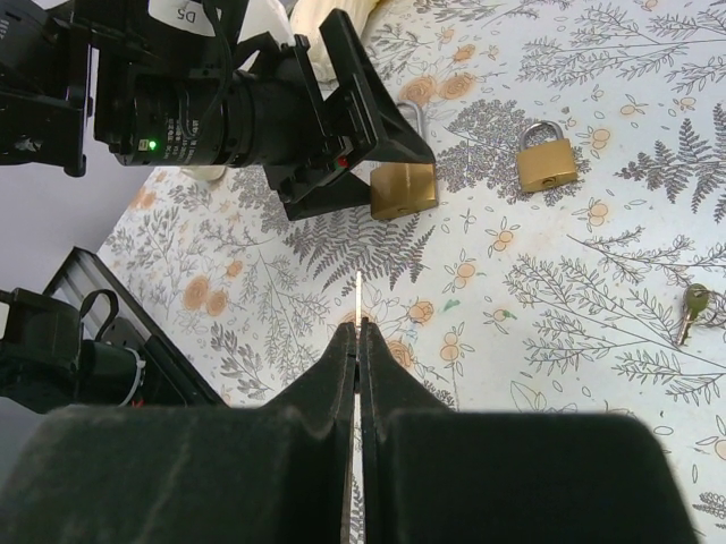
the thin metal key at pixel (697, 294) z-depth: 24.1cm
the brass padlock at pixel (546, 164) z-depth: 30.6cm
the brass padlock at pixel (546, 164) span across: 3.6cm
